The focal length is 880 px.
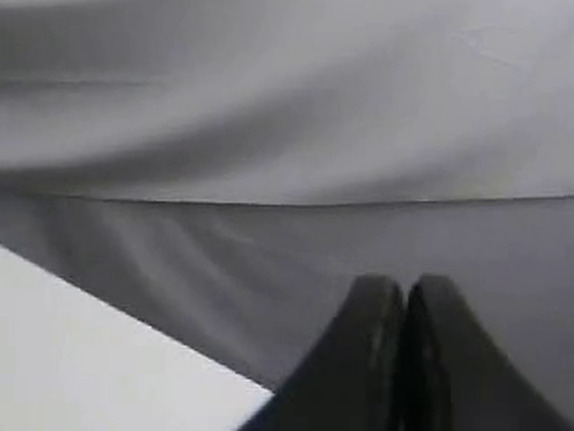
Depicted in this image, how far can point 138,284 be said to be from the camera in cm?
145.5

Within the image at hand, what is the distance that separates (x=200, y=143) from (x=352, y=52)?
0.288 m

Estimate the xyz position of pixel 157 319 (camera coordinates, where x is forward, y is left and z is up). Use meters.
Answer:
(1.450, 0.201, -0.163)

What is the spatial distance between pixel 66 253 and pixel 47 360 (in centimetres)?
76.3

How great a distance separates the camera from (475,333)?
96 mm

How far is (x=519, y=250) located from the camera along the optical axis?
1.171m

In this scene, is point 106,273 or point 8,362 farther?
point 106,273

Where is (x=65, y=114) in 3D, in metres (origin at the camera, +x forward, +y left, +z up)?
(1.423, 0.344, 0.160)

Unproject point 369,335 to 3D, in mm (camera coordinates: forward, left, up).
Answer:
(97, -9, -13)

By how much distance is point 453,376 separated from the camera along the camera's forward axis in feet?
0.285

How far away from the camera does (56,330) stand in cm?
80.1

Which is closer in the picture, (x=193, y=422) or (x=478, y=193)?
(x=193, y=422)

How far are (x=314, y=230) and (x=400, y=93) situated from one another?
25.7 cm

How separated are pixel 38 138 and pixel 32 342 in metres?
0.734

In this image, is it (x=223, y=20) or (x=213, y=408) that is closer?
(x=213, y=408)

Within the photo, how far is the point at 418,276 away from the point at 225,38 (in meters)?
0.439

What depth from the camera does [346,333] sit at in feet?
0.322

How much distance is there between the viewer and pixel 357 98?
120.3 cm

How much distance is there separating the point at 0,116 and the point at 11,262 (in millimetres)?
667

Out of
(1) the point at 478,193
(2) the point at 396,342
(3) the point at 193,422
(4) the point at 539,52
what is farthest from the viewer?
(1) the point at 478,193

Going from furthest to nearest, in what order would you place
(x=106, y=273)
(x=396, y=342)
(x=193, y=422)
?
(x=106, y=273), (x=193, y=422), (x=396, y=342)

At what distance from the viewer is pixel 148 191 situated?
140.8 cm

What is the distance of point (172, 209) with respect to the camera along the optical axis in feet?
4.644
